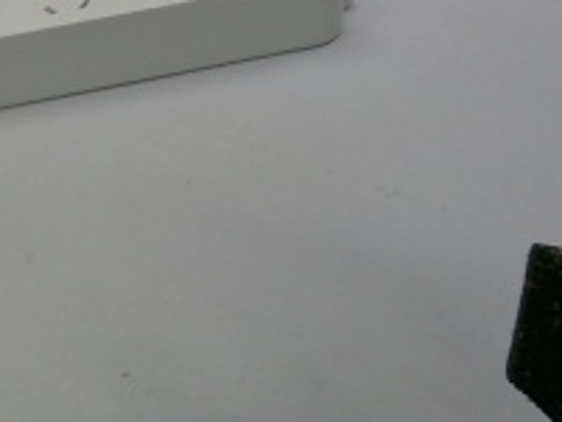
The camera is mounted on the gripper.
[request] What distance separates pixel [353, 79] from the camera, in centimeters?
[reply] 25.1 centimeters
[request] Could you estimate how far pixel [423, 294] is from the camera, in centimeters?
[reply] 17.6 centimeters
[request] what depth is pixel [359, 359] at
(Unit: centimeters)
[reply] 16.1 centimeters
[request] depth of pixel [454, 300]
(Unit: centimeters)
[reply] 17.5 centimeters
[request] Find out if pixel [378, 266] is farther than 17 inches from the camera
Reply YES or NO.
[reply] NO
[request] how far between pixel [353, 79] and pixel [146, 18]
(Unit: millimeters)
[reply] 85 millimeters
